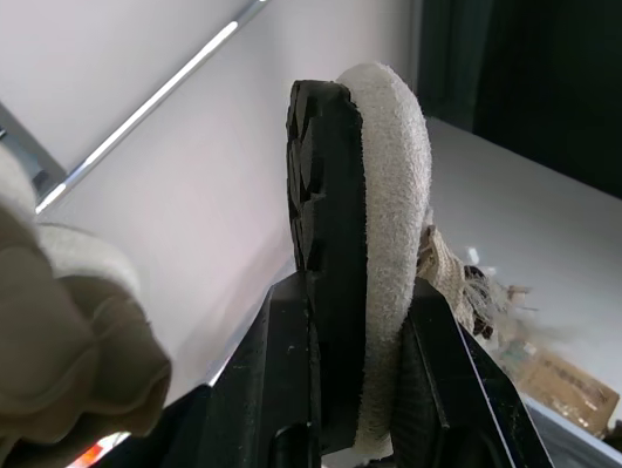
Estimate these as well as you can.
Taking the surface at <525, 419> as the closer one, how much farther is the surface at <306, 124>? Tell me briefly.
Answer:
Close to 2.9 cm.
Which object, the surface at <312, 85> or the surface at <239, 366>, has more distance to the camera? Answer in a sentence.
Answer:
That's the surface at <312, 85>.
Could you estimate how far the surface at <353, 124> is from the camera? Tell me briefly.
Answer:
8.2 cm, roughly.
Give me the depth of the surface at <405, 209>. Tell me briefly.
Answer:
Close to 7.4 cm.
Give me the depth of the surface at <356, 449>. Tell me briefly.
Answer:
8.1 cm from the camera.
